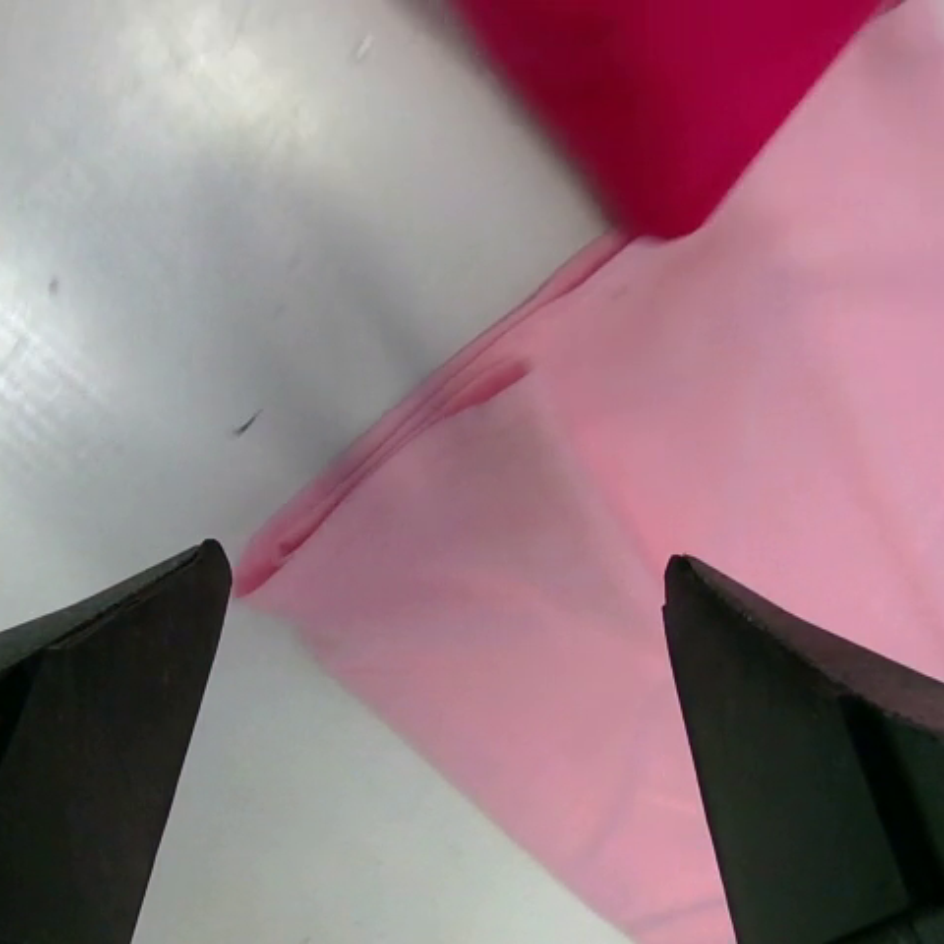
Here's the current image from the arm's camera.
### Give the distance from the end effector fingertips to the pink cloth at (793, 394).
9.0 in.

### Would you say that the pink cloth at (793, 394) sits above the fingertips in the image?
Yes.

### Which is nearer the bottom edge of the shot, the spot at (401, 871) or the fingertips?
The spot at (401, 871).

